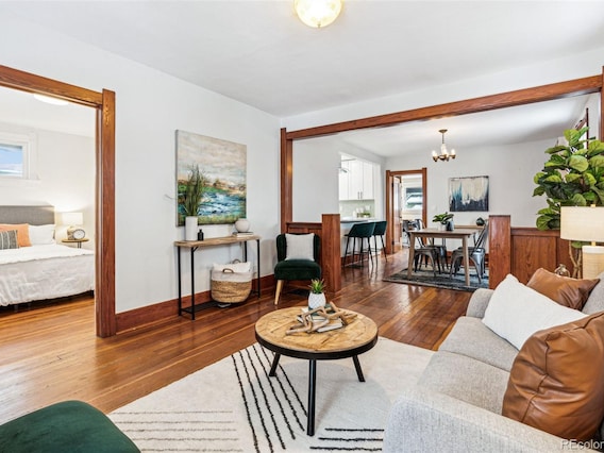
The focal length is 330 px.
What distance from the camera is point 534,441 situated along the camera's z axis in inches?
32.8

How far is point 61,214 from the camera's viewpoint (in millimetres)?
5634

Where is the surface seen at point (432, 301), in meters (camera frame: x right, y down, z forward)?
(1.63, 0.94, 4.24)

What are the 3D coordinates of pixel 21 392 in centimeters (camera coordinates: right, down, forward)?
(-177, 105, 203)

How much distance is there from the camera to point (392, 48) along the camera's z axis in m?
3.01

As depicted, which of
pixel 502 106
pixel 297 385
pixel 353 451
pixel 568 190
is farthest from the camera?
pixel 502 106

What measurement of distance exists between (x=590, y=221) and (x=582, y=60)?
1.93 metres

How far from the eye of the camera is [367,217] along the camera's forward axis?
872 cm

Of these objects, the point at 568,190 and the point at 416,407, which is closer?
the point at 416,407

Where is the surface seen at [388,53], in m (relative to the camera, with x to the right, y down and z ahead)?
(0.80, -1.60, 3.11)

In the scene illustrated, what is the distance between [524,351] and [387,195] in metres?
8.04

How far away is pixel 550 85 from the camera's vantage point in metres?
3.33

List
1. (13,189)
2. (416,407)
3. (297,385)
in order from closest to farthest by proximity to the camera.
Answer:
(416,407)
(297,385)
(13,189)

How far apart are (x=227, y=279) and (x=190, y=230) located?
710mm

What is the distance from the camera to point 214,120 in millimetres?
4026

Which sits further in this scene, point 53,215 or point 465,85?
point 53,215

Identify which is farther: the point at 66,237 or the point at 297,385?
the point at 66,237

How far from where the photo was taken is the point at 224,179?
4.13m

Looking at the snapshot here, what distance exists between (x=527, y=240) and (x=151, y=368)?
3.61 m

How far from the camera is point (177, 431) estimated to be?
1.67 metres

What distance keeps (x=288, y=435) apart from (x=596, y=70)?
13.1ft

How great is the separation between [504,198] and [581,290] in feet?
21.2

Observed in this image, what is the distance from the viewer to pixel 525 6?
8.06ft
